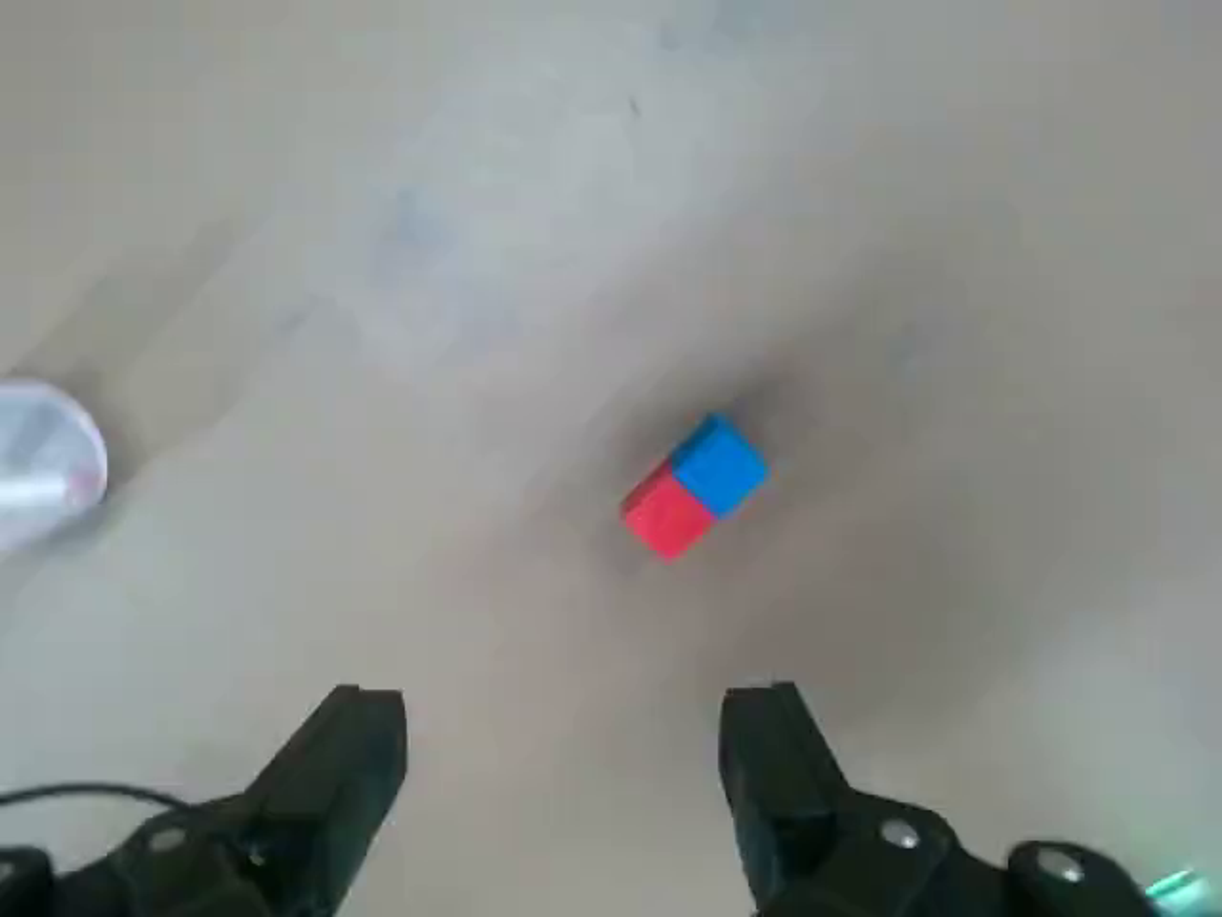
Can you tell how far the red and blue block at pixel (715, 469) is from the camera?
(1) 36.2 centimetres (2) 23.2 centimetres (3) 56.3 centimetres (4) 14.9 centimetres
1
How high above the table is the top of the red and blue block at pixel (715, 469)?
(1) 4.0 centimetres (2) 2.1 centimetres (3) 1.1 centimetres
1
